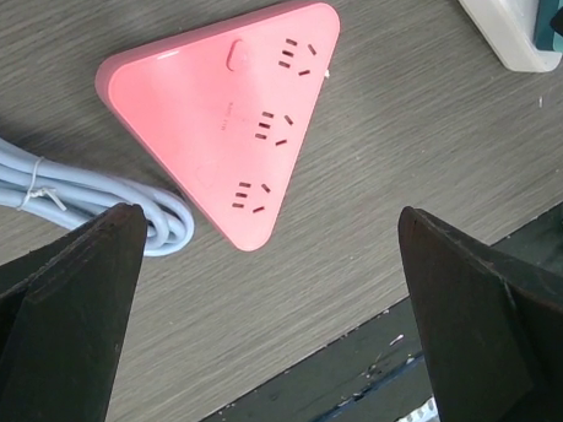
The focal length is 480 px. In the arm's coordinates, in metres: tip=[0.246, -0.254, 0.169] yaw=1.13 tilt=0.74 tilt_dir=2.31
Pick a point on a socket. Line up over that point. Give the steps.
Socket: pixel (216, 98)
Going straight down, the gripper lands at: (203, 148)
Error right in the image ~ 0.008 m
Error up in the image ~ 0.026 m
Image right, in the arm's axes = (cos(yaw), sin(yaw)) = (cos(1.13), sin(1.13)) = (0.427, 0.904)
Image up, in the arm's axes = (-sin(yaw), cos(yaw)) = (-0.904, 0.427)
Move = error right * image right + error up * image up = 0.008 * (0.427, 0.904) + 0.026 * (-0.904, 0.427) = (-0.020, 0.018) m
New position = tip + move = (0.246, -0.254) + (-0.020, 0.018) = (0.226, -0.236) m
Length of the move = sqrt((-0.020)**2 + 0.018**2) = 0.027 m
Lined up already (within 0.02 m)? 0.027 >= 0.02, so no
